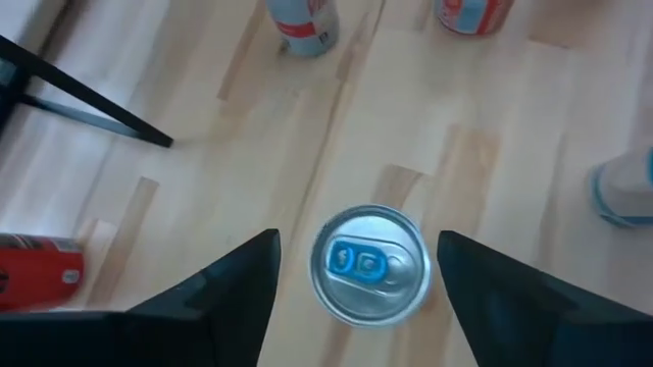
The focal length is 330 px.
Turning the picture 90 degrees anticlockwise into portrait, which half would hold the red can @ (x=472, y=16), the top or bottom? top
Tap the red can @ (x=472, y=16) on its right side, camera view. Does the red can @ (x=472, y=16) end up closer or farther, relative to the white can @ (x=619, y=178)? farther
A puck slides from the white can @ (x=619, y=178) horizontally toward the left border of the image. Will it go over the image's central vertical line? yes
